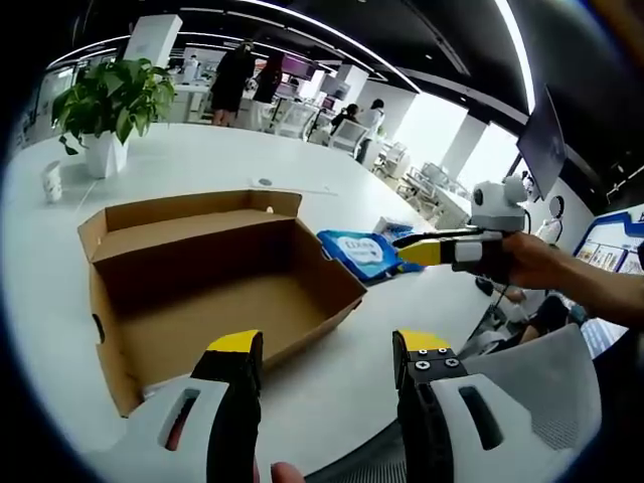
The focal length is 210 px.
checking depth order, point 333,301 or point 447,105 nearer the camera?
point 333,301

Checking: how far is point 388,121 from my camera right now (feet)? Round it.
~17ft

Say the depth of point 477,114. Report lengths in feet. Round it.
~11ft

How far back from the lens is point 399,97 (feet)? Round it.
~16ft

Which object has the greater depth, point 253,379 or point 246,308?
point 246,308

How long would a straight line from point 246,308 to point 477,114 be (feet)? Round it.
~19ft

